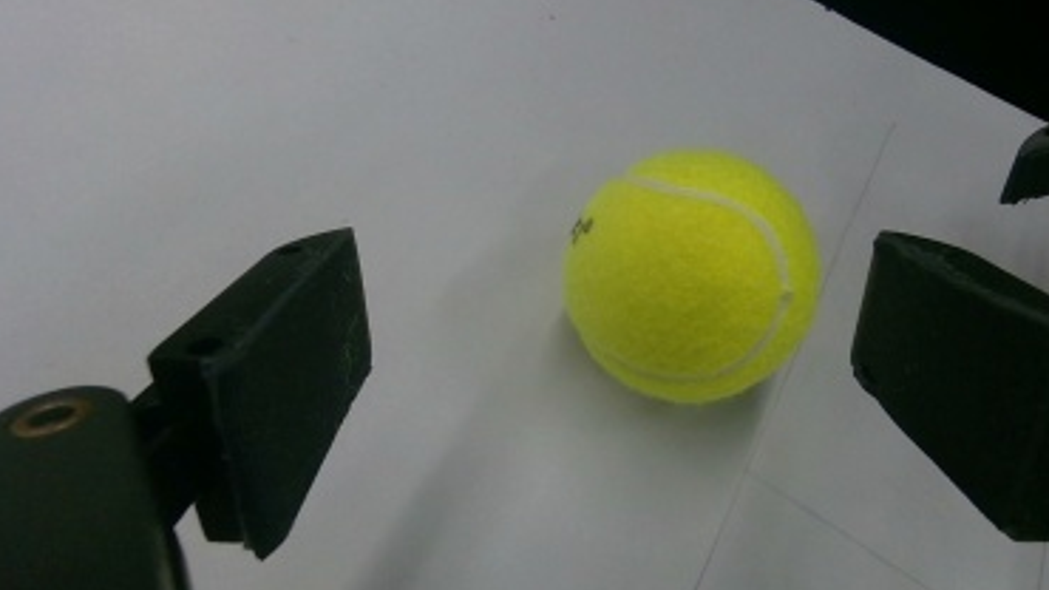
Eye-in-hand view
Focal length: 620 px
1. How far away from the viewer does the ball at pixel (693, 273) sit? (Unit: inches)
Roughly 5.4 inches.
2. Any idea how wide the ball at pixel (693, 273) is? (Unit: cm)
That'd be about 6.3 centimeters.
